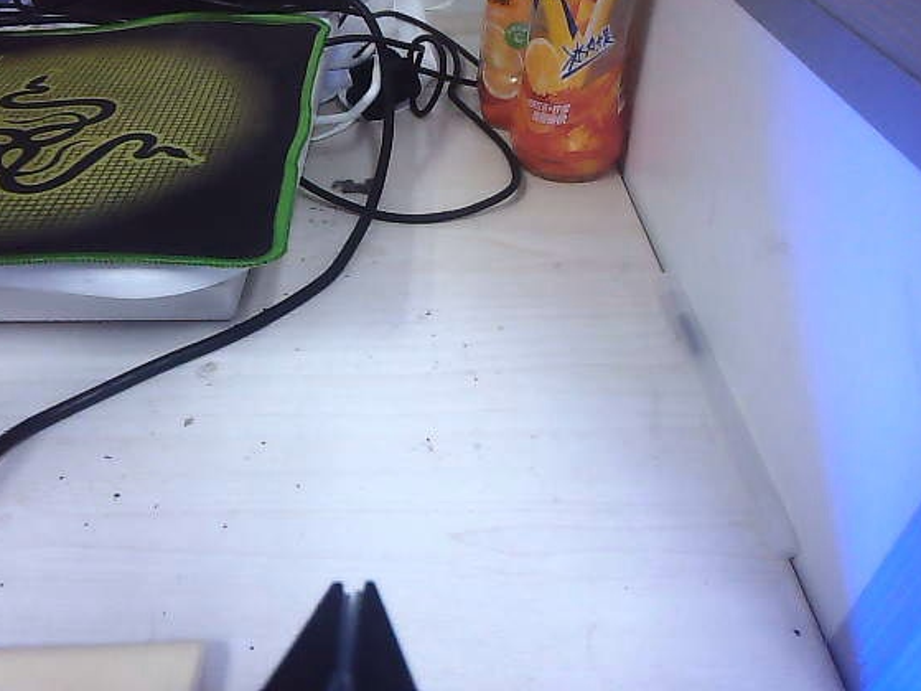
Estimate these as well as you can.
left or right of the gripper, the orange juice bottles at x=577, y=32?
Right
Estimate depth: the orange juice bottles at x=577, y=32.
Approximately 38.8 centimeters
